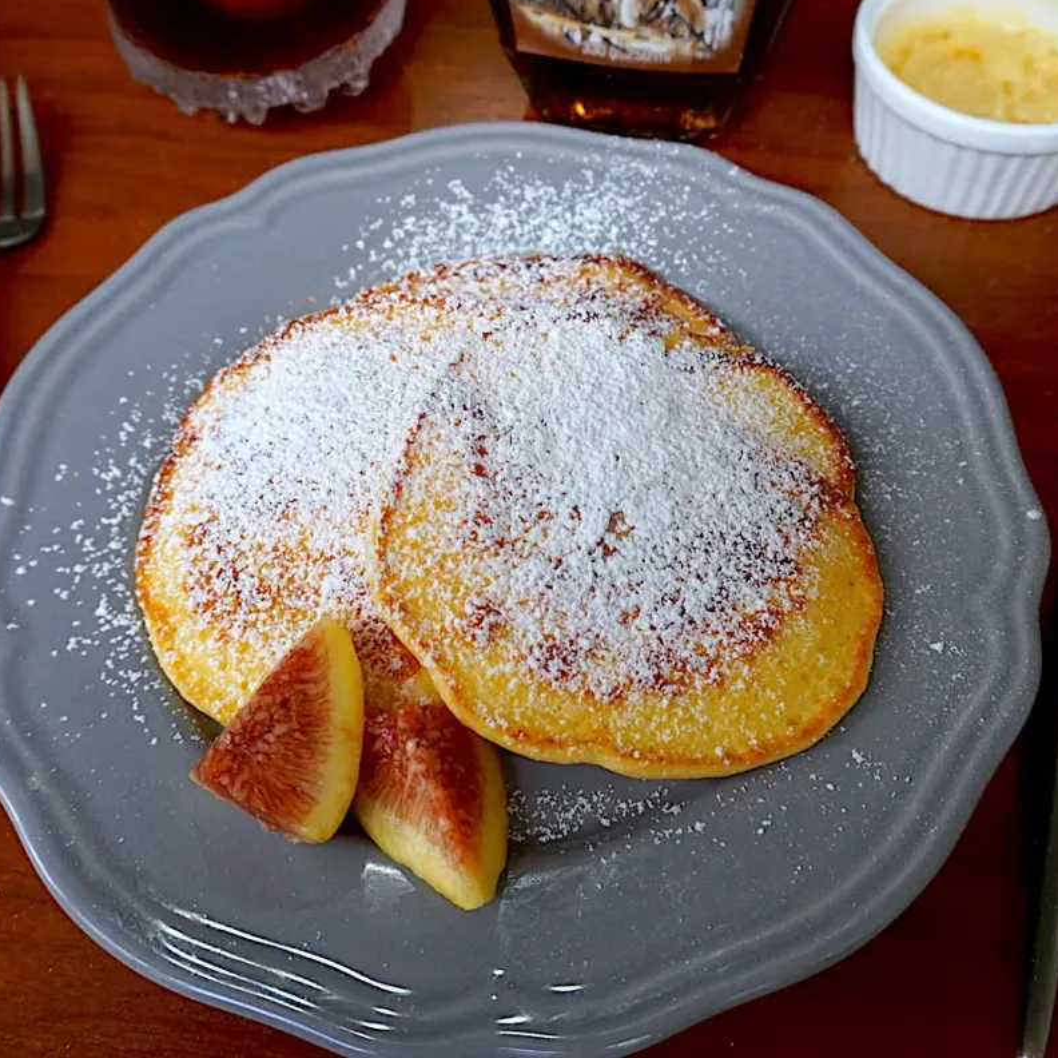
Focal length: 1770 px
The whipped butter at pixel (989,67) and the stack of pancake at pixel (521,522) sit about 19 cm from each other.
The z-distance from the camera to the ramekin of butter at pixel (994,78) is 48 cm.
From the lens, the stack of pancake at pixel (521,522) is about 41 cm away.
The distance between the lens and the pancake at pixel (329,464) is 42 cm.
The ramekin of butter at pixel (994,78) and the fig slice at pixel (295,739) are 26 cm apart.
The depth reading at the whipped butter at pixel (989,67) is 48 cm.
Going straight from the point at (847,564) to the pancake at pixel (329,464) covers 12 cm.
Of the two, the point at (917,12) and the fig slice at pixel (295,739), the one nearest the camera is the fig slice at pixel (295,739).
